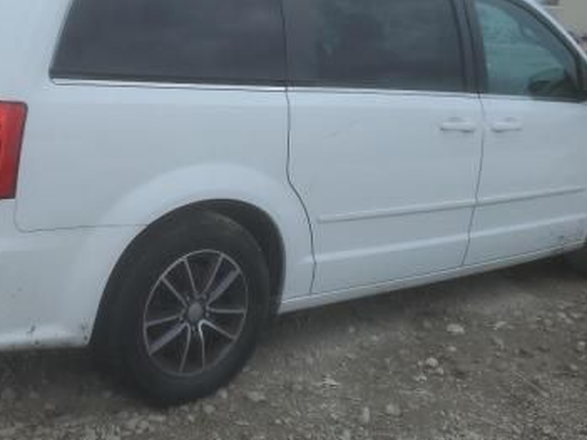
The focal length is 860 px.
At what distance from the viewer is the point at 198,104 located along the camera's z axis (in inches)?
125

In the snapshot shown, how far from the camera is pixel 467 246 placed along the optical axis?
446cm

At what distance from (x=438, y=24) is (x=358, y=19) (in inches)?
21.8

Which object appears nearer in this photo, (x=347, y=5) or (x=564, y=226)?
(x=347, y=5)

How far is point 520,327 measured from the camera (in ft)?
15.4

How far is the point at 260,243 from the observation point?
11.8 feet

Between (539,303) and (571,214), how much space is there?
53 cm

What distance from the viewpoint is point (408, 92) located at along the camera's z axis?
3.97 meters

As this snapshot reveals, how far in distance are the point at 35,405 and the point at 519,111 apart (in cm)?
277

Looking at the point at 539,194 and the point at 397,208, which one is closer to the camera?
the point at 397,208

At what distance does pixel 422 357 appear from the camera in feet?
13.8

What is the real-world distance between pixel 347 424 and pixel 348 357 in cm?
62

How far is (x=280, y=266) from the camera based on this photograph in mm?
3642

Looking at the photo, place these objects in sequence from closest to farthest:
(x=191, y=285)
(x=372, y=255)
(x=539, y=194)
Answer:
(x=191, y=285) → (x=372, y=255) → (x=539, y=194)

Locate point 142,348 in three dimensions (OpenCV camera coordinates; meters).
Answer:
(-0.56, 0.48, 3.22)

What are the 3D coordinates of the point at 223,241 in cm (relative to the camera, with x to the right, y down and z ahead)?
(-27, 8, 333)

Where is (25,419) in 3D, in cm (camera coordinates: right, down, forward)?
(-102, 76, 324)

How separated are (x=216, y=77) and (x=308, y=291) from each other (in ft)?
3.48

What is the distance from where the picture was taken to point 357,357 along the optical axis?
4120mm

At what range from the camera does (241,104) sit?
3314mm

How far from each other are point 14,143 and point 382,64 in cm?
180

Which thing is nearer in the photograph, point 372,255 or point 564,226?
point 372,255

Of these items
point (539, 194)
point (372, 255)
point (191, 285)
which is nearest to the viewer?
point (191, 285)
